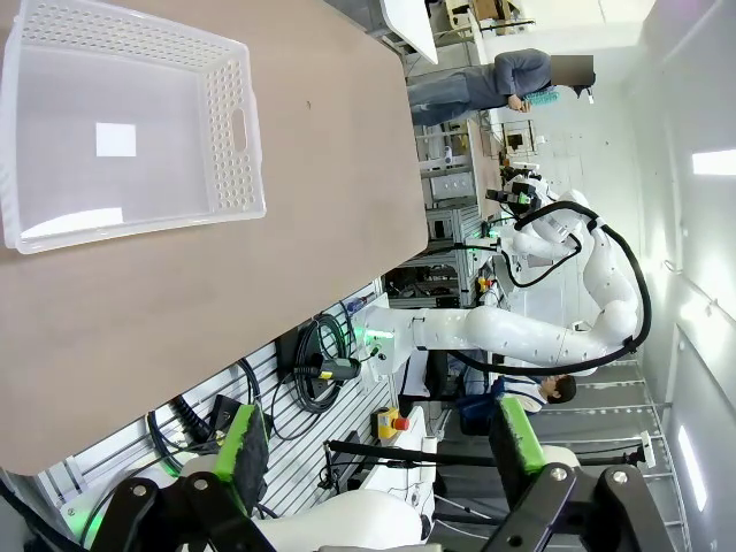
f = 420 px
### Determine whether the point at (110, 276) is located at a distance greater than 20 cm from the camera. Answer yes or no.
yes

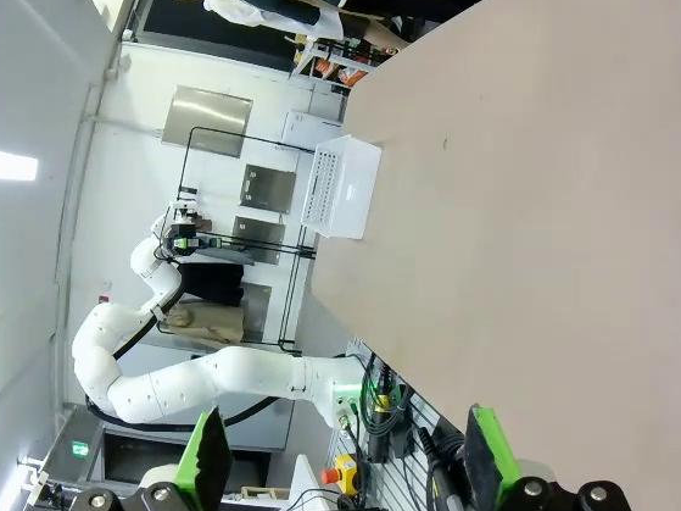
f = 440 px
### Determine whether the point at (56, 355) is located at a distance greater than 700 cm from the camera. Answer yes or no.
no

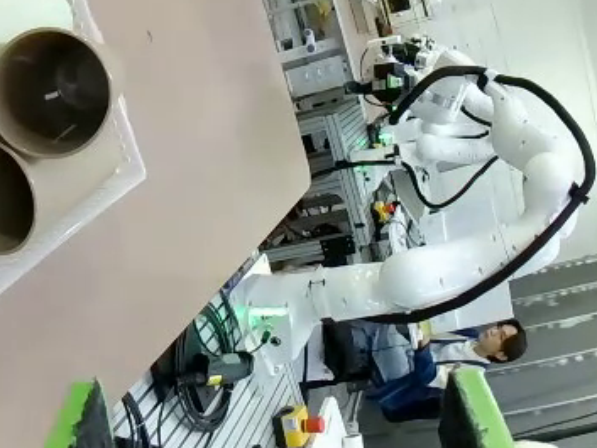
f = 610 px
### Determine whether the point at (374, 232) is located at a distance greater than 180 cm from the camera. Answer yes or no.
yes

